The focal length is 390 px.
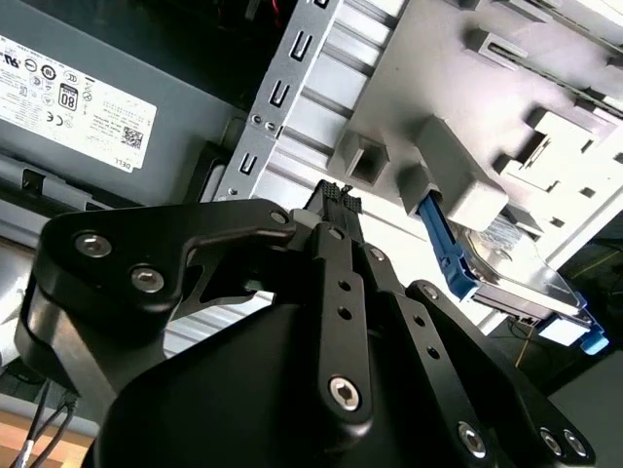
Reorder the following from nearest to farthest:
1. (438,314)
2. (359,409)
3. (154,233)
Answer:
(359,409) < (154,233) < (438,314)

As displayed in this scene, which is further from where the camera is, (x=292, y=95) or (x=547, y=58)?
(x=547, y=58)

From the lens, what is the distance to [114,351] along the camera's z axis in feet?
0.22

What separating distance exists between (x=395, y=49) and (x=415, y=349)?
11.44 inches

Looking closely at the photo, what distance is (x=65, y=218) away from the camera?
0.07 meters

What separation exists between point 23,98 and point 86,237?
0.17 m

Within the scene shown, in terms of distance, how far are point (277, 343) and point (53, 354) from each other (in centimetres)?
4.8

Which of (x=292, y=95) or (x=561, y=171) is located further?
(x=561, y=171)

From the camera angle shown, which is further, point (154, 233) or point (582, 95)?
point (582, 95)

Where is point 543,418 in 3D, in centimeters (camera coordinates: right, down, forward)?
(5.2, 4.1, 8.5)

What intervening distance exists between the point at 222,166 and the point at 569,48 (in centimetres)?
29.6

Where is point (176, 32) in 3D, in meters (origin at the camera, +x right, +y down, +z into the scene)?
(-0.085, -0.127, 0.243)

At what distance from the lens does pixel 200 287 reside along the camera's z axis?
0.315 feet

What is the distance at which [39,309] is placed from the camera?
7.4 cm

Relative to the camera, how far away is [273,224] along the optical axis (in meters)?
0.11

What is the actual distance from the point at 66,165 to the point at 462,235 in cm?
26.1

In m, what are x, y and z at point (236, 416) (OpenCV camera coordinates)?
(-0.012, 0.029, 0.060)

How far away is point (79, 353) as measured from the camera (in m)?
0.07

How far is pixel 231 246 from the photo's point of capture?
0.323 ft

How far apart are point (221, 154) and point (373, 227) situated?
9.65 inches

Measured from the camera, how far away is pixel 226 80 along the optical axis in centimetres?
21.3

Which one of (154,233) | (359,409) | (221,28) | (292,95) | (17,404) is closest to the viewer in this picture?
(359,409)

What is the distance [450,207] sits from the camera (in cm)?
23.4
